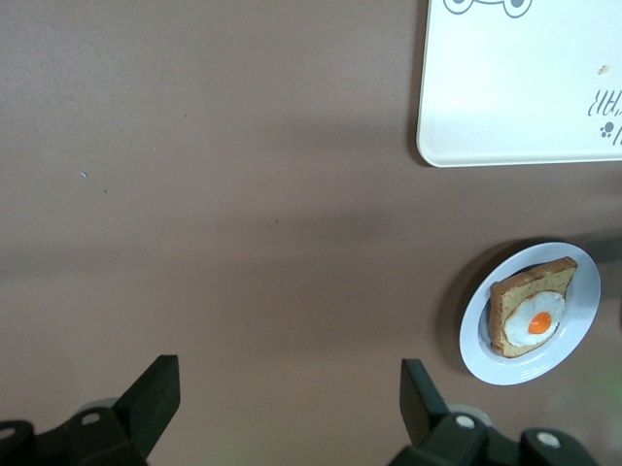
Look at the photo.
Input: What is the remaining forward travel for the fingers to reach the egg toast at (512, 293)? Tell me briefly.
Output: Estimated 0.299 metres.
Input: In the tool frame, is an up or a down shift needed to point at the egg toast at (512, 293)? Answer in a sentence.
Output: It's down.
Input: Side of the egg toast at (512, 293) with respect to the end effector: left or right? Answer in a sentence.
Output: I'm going with right.
